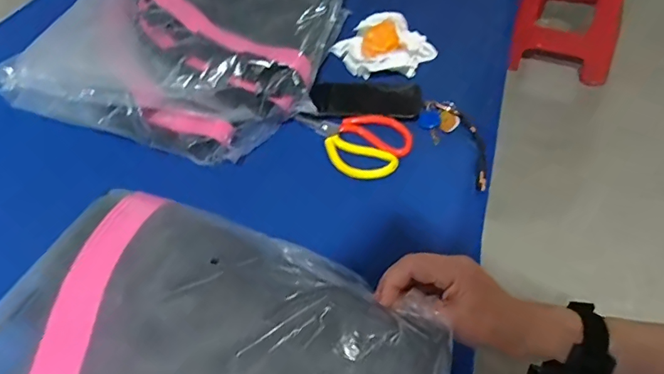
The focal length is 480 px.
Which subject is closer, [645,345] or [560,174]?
[645,345]

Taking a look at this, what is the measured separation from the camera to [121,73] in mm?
664

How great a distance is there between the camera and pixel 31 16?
0.99m

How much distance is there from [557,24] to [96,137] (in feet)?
7.16

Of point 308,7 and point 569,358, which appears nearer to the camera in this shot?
point 569,358

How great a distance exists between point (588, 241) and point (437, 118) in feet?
2.88

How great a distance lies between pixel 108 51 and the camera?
2.185 ft

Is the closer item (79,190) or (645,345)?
(645,345)

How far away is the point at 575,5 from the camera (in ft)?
6.25

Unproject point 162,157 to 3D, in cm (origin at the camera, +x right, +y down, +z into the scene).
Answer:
(-23.5, -4.2, 67.4)

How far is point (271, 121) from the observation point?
0.69m

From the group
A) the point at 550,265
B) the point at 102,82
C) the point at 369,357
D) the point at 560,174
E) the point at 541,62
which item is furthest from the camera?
the point at 541,62

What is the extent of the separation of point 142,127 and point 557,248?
1.13m

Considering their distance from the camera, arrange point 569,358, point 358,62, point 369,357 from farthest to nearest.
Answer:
point 358,62 > point 569,358 > point 369,357

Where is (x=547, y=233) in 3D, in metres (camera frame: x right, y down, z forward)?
(0.601, 0.130, 1.310)

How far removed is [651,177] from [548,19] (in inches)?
51.26

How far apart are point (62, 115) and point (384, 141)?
449 mm

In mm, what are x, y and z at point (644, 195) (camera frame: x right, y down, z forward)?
(802, 22, 1193)

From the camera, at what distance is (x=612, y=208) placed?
4.040 feet

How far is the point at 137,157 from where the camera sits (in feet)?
2.21

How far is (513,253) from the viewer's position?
135.3 centimetres

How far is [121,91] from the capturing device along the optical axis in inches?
25.82

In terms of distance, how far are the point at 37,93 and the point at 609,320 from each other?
0.74 m
